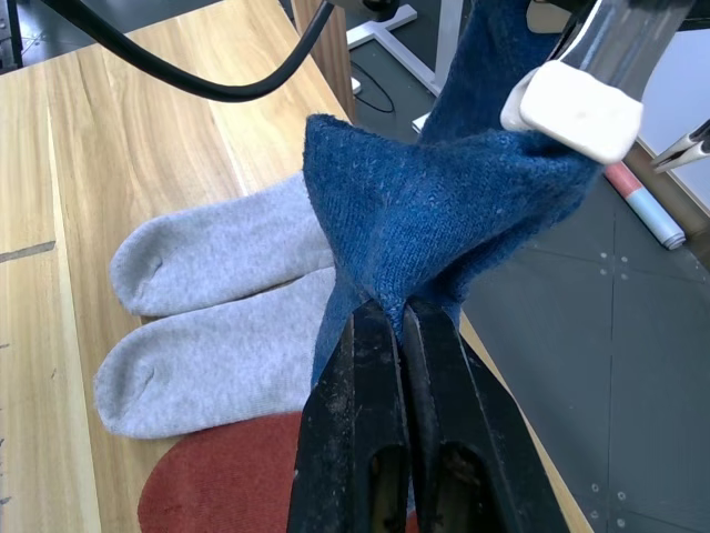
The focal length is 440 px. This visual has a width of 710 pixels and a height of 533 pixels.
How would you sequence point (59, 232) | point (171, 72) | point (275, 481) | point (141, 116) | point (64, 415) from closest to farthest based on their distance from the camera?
point (171, 72), point (275, 481), point (64, 415), point (59, 232), point (141, 116)

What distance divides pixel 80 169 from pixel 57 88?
11.8 cm

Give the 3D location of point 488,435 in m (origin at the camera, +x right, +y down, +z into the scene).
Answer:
(0.018, 0.024, 0.059)

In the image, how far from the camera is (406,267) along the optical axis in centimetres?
9.1

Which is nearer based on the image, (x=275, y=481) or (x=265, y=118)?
(x=275, y=481)

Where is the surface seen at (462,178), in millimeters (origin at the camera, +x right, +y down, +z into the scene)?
(21, -17, 88)

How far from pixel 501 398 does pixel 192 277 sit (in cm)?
25.7

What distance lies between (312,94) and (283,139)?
0.06m

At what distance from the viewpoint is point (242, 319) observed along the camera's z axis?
0.27 meters

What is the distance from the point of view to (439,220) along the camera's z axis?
0.295 ft

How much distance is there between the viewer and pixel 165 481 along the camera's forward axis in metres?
0.23

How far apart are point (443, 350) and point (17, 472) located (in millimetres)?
298

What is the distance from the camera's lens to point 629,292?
889 millimetres

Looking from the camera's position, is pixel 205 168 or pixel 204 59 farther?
pixel 204 59

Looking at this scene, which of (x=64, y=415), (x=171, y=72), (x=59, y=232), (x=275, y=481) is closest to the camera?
(x=171, y=72)

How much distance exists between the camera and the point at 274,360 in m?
0.26

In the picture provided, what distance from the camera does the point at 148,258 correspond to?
0.953 feet

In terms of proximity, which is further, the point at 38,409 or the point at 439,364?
the point at 38,409

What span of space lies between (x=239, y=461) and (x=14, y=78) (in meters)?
0.45

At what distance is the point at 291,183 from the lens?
1.051 ft

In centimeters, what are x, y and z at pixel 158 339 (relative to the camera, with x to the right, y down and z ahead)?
(-12.2, 4.7, 26.4)

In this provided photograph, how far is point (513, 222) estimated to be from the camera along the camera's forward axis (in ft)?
0.31

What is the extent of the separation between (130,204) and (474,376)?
33.8 centimetres
